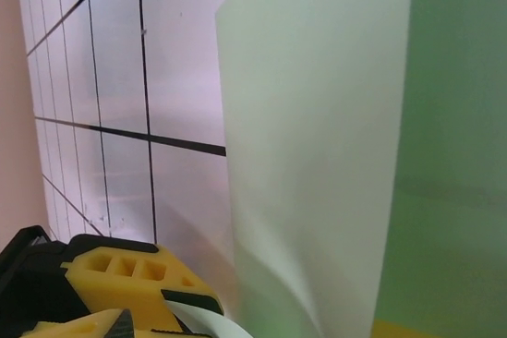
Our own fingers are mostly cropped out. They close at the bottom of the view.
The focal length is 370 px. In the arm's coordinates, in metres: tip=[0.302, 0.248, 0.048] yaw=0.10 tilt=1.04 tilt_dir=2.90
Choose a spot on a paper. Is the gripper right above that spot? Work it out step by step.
Paper: pixel (322, 151)
Spot straight below the gripper: (322, 290)
Gap right in the image ≈ -0.001 m
Gap up in the image ≈ 0.043 m
Image right, in the arm's axes = (cos(yaw), sin(yaw)) = (cos(0.10), sin(0.10)) = (0.995, 0.100)
Image up, in the arm's axes = (-sin(yaw), cos(yaw)) = (-0.100, 0.995)
Move = gap right × image right + gap up × image up = -0.001 × (0.995, 0.100) + 0.043 × (-0.100, 0.995) = (-0.005, 0.043) m
Target = tip + move = (0.302, 0.248) + (-0.005, 0.043) = (0.297, 0.291) m
Length of the move = √((-0.005)² + 0.043²) = 0.043 m
Lined up (within 0.02 m)? 0.043 ≥ 0.02, so no
